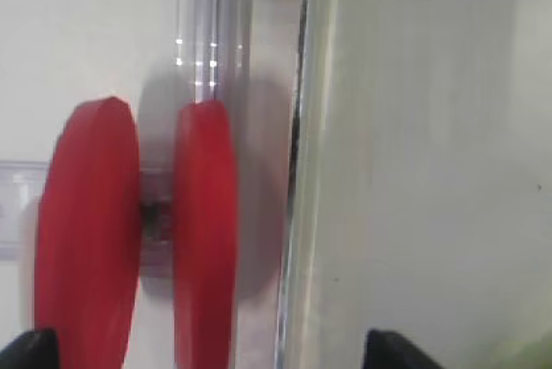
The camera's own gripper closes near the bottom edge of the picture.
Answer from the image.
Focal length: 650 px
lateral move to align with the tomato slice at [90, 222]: 2.6 centimetres to the left
